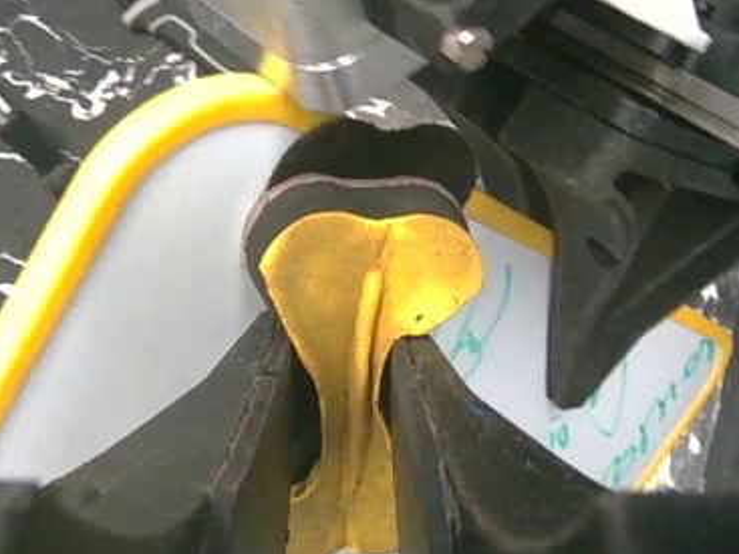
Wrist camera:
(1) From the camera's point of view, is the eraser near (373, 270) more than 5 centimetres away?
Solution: Yes.
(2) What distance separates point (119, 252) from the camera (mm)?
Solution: 136 millimetres.
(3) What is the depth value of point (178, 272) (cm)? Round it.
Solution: 14 centimetres.
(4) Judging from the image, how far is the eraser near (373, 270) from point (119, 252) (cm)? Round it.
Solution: 4 centimetres.
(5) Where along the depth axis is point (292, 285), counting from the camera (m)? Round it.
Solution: 0.12 metres.
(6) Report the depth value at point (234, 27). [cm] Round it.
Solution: 12 centimetres.
